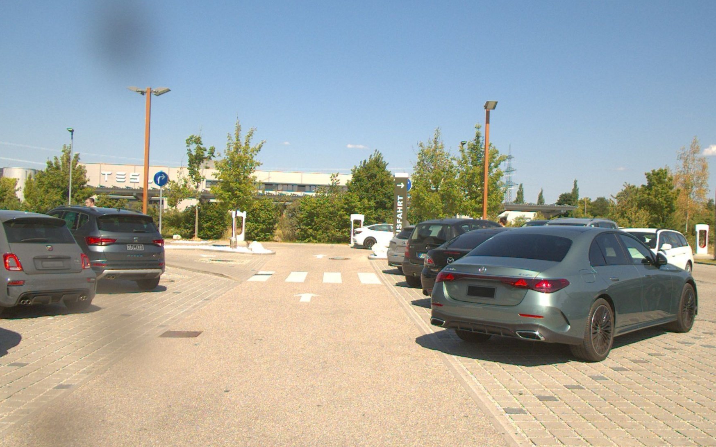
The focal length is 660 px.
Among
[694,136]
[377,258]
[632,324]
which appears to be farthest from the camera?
[694,136]

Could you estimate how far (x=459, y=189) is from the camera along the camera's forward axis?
27.9 metres

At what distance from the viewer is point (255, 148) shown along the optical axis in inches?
1073

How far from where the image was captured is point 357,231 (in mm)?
37090

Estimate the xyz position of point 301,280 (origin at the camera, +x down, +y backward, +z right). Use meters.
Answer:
(1.40, -17.15, -1.46)

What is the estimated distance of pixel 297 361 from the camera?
729 centimetres

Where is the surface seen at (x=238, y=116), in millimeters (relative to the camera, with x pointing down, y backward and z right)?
(-4262, -27594, -4990)

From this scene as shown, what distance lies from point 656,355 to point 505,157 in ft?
66.6

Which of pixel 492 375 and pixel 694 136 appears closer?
pixel 492 375

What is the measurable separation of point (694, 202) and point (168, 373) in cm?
5764

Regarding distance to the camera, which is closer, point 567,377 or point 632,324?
point 567,377

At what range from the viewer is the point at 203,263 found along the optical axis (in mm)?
21840

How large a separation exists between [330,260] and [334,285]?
758cm

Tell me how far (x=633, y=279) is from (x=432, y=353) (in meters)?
2.63

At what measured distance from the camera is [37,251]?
9.76 metres

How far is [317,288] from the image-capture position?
15.2m

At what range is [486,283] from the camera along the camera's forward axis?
751 cm

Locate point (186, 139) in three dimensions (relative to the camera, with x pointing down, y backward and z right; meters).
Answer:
(-4.74, -39.37, -10.19)

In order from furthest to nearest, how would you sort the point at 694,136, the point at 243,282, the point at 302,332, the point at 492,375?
the point at 694,136 > the point at 243,282 > the point at 302,332 > the point at 492,375

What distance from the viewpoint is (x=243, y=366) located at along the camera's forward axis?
695 centimetres

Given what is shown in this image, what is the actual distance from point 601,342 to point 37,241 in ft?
25.8

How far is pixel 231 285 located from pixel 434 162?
43.8 ft

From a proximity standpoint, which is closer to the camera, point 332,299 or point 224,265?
point 332,299
